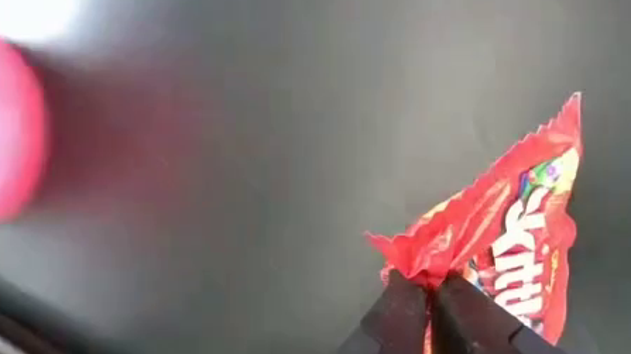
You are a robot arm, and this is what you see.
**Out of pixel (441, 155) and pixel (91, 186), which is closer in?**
Pixel (441, 155).

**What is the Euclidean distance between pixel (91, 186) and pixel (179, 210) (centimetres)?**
Roughly 5.6cm.

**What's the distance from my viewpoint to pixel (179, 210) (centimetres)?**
Roughly 22.3cm.

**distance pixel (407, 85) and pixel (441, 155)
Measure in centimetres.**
Roughly 3.1cm.

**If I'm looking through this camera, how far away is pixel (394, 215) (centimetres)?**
Roughly 18.1cm.

